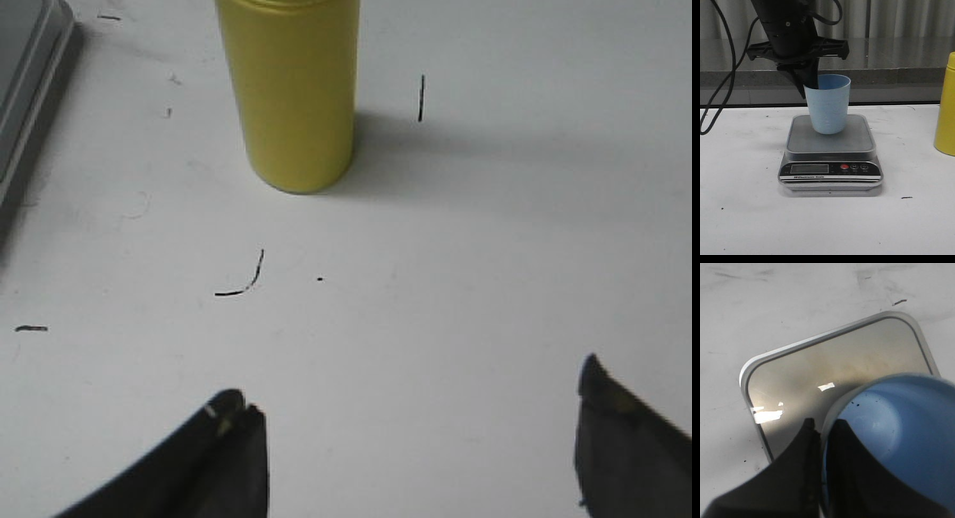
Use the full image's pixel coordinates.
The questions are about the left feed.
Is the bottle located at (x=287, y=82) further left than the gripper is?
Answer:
yes
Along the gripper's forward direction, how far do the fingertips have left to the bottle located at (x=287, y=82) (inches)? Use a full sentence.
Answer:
Depth-wise, along the approach, the bottle located at (x=287, y=82) lies in front of the fingers by 7.8 inches.
